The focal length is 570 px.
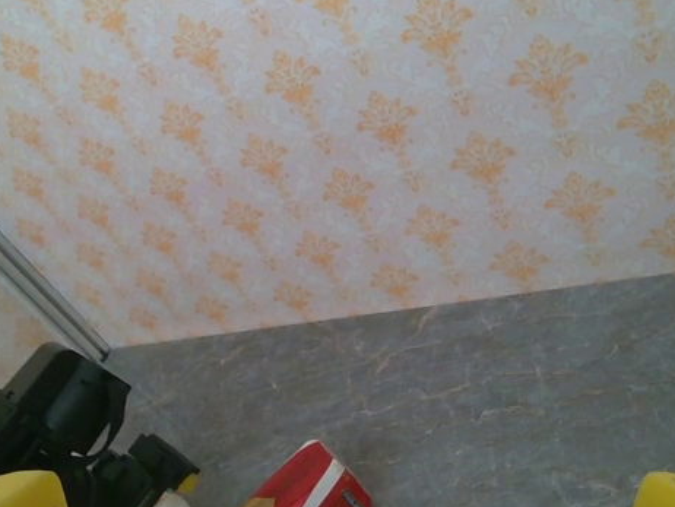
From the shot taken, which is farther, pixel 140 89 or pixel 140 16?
pixel 140 89

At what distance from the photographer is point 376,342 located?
0.638m

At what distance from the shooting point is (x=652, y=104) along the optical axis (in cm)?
44.3

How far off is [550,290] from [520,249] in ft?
0.182

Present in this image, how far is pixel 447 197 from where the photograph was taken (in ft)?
1.829

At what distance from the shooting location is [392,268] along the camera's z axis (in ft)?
2.092

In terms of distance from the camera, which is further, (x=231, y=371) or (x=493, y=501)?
(x=231, y=371)

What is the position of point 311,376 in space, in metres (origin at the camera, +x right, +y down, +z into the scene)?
(-0.029, 0.139, 0.641)

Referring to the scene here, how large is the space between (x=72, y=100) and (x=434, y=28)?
0.407 meters

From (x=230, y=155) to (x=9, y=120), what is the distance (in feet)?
0.949

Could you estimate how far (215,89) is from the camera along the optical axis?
1.859 ft

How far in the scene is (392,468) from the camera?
1.620 ft

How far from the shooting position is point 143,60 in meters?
0.572

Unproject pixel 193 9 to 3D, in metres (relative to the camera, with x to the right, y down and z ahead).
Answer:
(-0.128, -0.217, 0.520)

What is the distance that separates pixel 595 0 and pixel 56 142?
588mm

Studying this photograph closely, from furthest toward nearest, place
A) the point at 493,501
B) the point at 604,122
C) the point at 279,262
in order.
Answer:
the point at 279,262 → the point at 604,122 → the point at 493,501

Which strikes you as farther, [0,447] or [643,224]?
[643,224]

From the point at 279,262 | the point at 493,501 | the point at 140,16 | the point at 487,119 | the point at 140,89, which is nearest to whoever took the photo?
the point at 493,501

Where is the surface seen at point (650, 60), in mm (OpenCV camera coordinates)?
(233, -143, 425)

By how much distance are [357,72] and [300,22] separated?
0.207 ft

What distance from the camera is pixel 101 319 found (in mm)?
911

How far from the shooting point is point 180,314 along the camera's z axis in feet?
2.724

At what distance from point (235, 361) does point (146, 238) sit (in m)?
0.197
